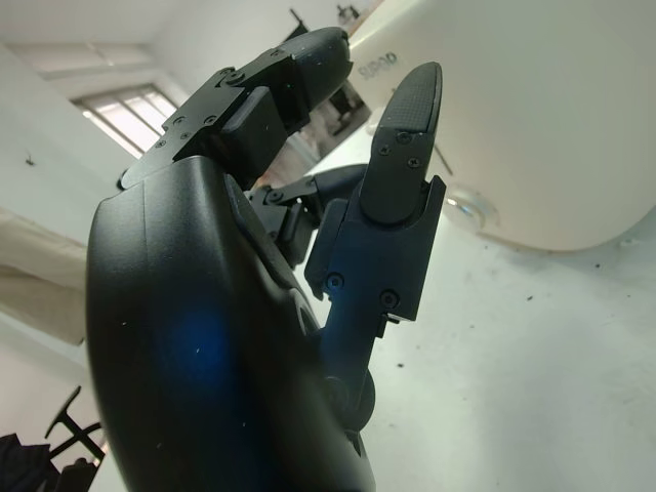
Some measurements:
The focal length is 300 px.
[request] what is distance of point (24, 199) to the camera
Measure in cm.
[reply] I'd say 241.3 cm.
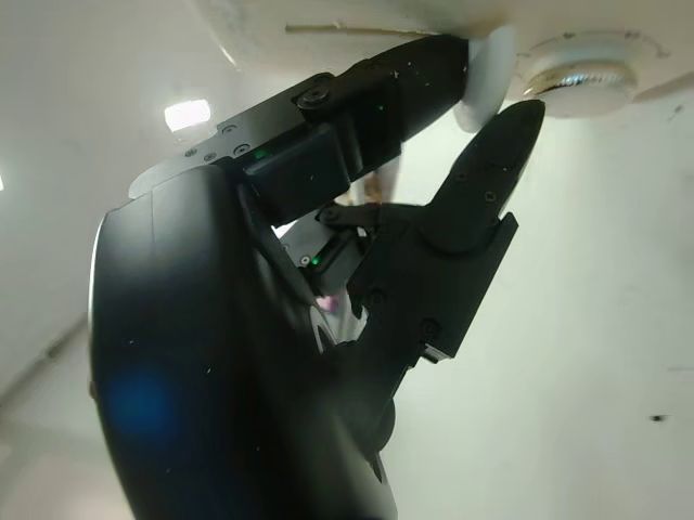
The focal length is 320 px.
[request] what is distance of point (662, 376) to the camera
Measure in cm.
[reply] I'd say 8.9 cm.
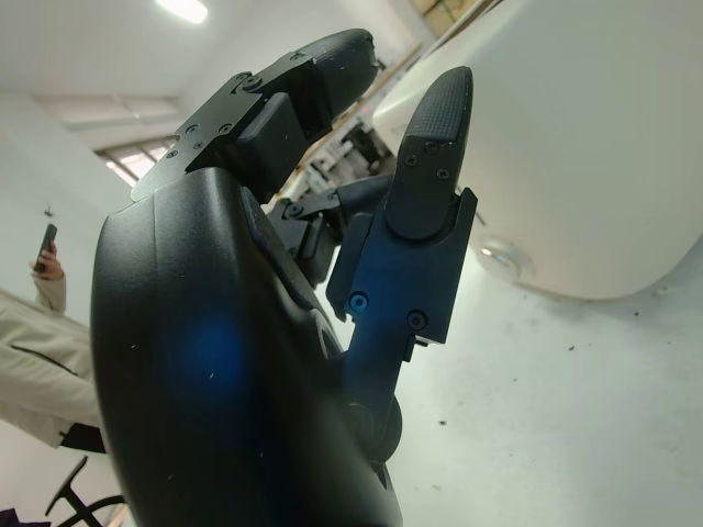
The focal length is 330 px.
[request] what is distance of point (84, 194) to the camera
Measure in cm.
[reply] I'd say 286.0 cm.
